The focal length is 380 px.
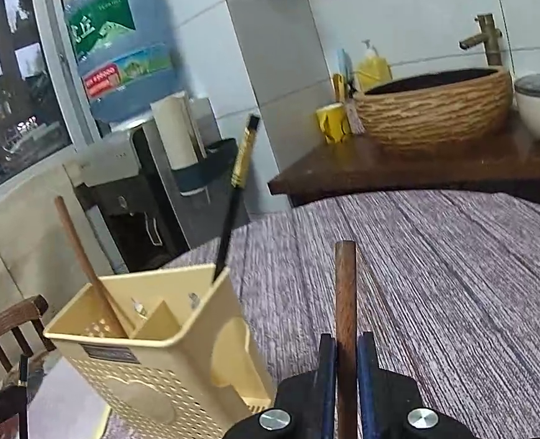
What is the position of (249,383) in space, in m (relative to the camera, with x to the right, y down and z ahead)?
(-0.016, 0.106, 0.234)

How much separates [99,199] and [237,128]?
44.2 centimetres

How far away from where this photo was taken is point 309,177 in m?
0.876

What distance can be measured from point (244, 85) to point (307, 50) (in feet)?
0.998

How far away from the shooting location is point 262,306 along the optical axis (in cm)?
44.9

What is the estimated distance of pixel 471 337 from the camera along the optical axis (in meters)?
0.286

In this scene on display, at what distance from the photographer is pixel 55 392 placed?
0.422m

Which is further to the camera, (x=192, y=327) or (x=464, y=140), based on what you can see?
(x=464, y=140)

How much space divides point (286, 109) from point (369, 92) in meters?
0.231

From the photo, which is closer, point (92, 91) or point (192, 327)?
point (192, 327)

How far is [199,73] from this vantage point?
0.985 meters

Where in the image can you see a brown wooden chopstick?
[345, 293]

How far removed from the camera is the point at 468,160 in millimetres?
653

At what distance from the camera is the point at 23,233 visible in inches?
35.29

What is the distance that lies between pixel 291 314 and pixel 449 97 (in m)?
0.518

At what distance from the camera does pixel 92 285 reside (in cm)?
27.7

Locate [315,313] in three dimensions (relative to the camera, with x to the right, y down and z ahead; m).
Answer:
(0.048, 0.101, 0.401)

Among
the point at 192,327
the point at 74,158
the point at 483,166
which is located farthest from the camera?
the point at 74,158

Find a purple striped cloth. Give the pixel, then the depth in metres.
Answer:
(499,293), 0.318 metres
